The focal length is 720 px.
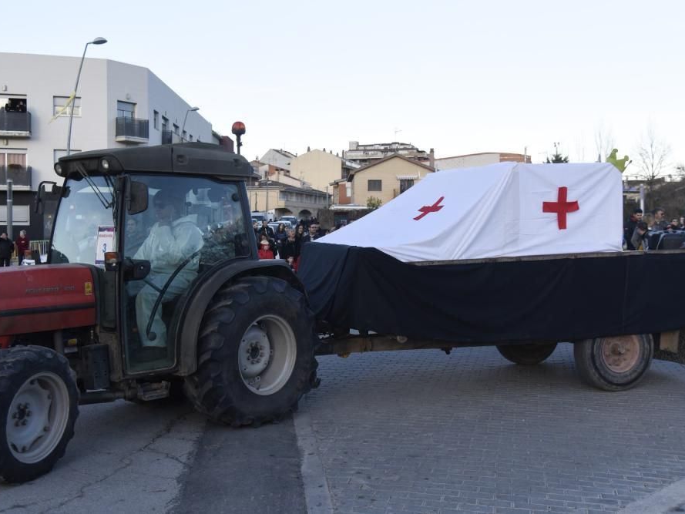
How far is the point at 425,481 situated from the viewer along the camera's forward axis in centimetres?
518

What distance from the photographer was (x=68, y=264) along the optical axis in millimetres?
5914

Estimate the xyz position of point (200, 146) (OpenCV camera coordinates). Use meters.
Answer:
(-1.30, -1.01, 6.64)

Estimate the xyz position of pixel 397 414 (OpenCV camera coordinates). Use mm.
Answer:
(528, 1525, 6948)

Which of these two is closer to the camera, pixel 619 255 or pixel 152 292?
pixel 152 292

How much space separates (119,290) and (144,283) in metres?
0.25

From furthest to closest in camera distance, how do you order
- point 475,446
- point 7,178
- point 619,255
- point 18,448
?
point 7,178
point 619,255
point 475,446
point 18,448

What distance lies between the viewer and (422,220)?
308 inches

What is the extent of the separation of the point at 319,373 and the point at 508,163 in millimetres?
3421

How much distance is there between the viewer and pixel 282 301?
6.59 m

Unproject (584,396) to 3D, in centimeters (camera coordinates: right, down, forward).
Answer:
(255, 147, 757)

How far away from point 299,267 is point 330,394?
1.49 metres

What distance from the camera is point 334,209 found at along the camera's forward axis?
60.4 m

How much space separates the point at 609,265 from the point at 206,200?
4114 mm

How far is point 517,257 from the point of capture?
24.0 ft

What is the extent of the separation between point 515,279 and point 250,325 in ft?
8.94

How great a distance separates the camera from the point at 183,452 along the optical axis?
19.3ft

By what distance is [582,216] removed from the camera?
7.74 metres

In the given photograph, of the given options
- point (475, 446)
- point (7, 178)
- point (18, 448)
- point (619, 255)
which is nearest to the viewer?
point (18, 448)

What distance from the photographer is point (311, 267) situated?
7.86 metres

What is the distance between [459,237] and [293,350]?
2.08 meters

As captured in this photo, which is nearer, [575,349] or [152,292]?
[152,292]

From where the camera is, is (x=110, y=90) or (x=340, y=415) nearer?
(x=340, y=415)
